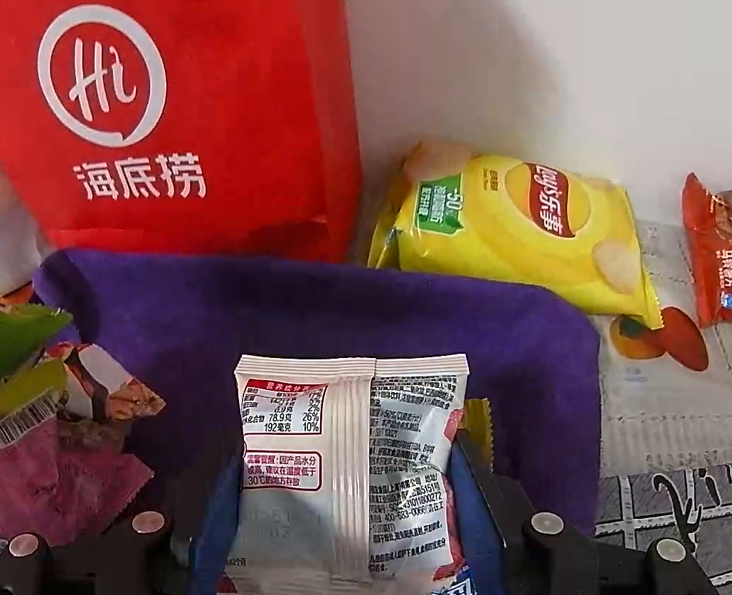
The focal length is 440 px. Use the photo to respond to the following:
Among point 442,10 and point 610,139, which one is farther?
point 610,139

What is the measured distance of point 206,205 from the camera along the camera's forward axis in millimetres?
225

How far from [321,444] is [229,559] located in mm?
38

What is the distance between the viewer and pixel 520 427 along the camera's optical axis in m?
0.19

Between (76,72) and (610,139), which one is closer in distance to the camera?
(76,72)

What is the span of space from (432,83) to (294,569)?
282 mm

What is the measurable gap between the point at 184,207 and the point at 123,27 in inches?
4.29

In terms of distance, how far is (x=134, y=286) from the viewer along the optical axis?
0.26m

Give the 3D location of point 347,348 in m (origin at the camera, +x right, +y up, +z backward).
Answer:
(-0.010, -0.027, -0.235)

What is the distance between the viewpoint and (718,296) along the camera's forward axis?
0.781 feet

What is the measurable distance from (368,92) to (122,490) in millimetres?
277

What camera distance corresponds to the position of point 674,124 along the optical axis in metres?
0.25

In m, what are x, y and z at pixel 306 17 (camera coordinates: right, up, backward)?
(-0.022, 0.112, -0.148)

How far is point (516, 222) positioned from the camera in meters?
0.25

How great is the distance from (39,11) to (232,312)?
20.7cm

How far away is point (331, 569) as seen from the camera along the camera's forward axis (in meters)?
0.09

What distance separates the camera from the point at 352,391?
110mm

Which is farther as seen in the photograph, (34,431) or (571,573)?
(34,431)

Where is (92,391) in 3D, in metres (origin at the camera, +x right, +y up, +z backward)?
(-0.119, -0.039, -0.161)

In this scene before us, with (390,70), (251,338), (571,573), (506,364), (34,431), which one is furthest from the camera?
(390,70)

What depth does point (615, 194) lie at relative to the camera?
27.3 centimetres

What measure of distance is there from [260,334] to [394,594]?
177mm

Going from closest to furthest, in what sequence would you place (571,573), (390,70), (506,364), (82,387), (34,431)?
1. (571,573)
2. (34,431)
3. (82,387)
4. (506,364)
5. (390,70)
